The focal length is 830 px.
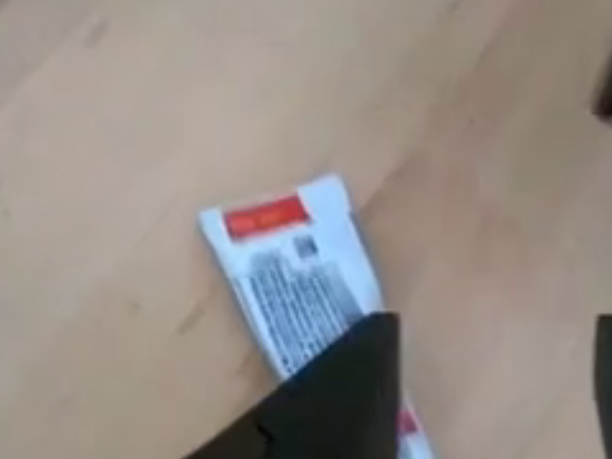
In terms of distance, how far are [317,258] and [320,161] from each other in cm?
2.7

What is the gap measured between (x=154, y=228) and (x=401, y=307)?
6.4 cm

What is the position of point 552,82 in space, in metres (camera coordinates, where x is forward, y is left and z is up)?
(0.228, -0.070, 0.042)

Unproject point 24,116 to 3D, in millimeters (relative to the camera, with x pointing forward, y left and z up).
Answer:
(218, 69, 29)

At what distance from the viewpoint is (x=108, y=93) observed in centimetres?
22.1

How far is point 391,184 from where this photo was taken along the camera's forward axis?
0.216 meters

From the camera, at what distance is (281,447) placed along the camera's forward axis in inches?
2.81

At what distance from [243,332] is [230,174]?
1.61 inches

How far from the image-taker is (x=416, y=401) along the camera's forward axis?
0.200 metres

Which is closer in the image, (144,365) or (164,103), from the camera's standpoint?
(144,365)

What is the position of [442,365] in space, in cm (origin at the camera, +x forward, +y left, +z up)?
(20.3, -3.4, -3.4)

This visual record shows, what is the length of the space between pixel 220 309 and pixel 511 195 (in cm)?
8.1

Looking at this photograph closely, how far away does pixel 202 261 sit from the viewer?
20.9cm

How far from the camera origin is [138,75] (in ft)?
0.732

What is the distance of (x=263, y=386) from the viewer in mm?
200

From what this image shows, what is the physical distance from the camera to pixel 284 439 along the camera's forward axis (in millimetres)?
73

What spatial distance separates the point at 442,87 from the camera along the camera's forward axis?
0.226 m

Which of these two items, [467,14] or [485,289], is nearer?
[485,289]

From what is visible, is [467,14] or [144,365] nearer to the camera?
[144,365]

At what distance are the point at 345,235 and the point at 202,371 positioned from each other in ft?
0.155
